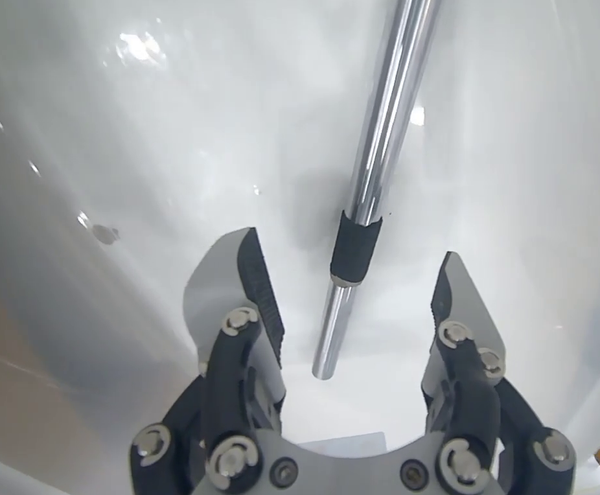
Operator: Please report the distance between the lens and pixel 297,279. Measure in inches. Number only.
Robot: 6.7
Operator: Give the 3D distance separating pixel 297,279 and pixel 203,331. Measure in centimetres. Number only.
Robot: 7.8
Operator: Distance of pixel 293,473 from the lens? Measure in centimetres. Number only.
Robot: 6.0
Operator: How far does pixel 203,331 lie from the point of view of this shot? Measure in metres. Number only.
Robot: 0.096
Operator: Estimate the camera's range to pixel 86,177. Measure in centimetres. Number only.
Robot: 13.5
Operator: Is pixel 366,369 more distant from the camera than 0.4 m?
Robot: No.
